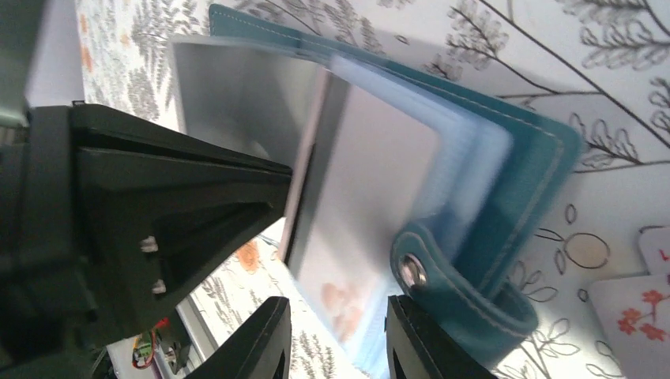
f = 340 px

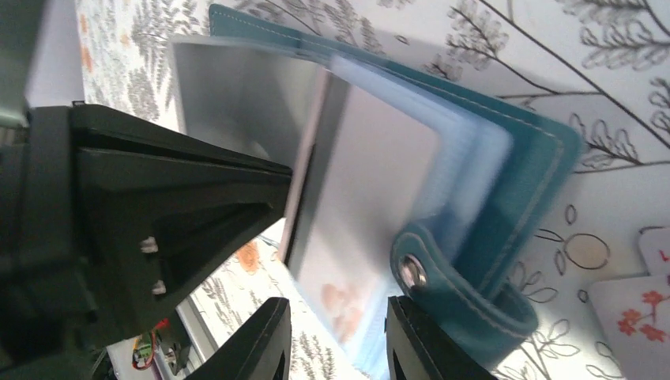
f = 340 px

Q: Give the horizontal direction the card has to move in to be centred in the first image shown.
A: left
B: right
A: A: left
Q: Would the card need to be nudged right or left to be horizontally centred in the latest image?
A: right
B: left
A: B: left
